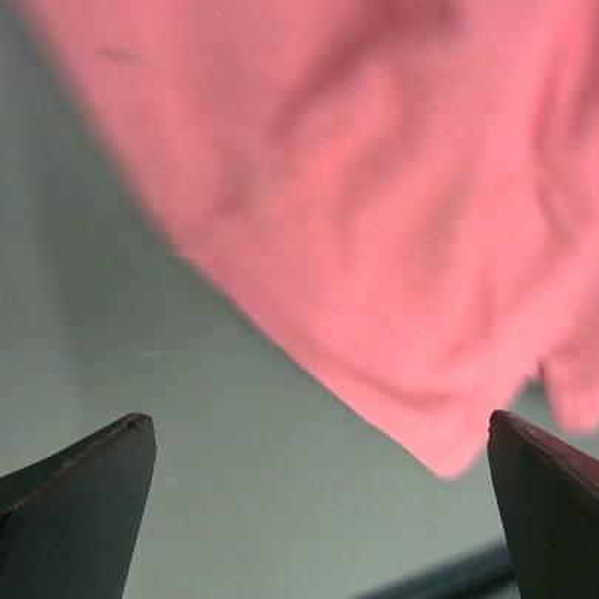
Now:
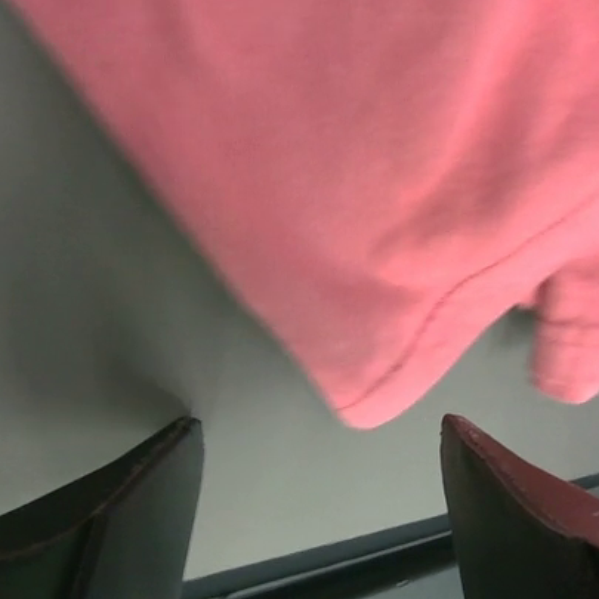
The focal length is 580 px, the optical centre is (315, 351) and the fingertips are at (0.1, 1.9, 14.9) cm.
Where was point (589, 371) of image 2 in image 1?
[591, 406]
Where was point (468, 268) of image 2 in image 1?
[484, 367]
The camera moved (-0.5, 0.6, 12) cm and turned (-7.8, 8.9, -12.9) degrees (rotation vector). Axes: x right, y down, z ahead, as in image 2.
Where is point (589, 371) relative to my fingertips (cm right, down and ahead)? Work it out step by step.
In image 1: (591, 406)
Lens distortion: small
Without the rotation = (591, 406) rotated by (7.8, -8.9, 12.9) degrees = (477, 373)
Shift in x = 477 - 589 = -112 px
Pixels from centre = 477 - 315 = 162 px
Depth = (focal length * move right - pixels from centre * move ahead) / shift = (580 * (-0.5) - 162 * 12) / (-112) = (-290 - 1944) / (-112) = -2234 / (-112) = 19.9 cm
Right of the camera = (x - centre x) * depth / focal length = (589 - 315) * 19.9 / 580 = 9.4 cm
Down from the camera = (y - centre y) * depth / focal length = (371 - 351) * 19.9 / 580 = 0.7 cm
Offset = (right, down, depth) - fingertips = (9.4, 0.7, 19.9) - (0.1, 1.9, 14.9) = (9.3, -1.2, 5.0) cm
Between the fingers? no
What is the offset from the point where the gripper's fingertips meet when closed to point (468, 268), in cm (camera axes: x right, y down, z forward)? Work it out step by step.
In image 1: (484, 367)
Lens distortion: small
Without the rotation = (484, 367) rotated by (7.8, -8.9, 12.9) degrees = (392, 315)
Shift in x = 392 - 468 = -76 px
Pixels from centre = 392 - 315 = 77 px
Depth = (focal length * move right - pixels from centre * move ahead) / shift = (580 * (-0.5) - 77 * 12) / (-76) = (-290 - 924) / (-76) = -1214 / (-76) = 16.0 cm
Right of the camera = (x - centre x) * depth / focal length = (468 - 315) * 16.0 / 580 = 4.2 cm
Down from the camera = (y - centre y) * depth / focal length = (268 - 351) * 16.0 / 580 = -2.3 cm
Offset = (right, down, depth) - fingertips = (4.2, -2.3, 16.0) - (0.1, 1.9, 14.9) = (4.1, -4.2, 1.1) cm
Between the fingers? no
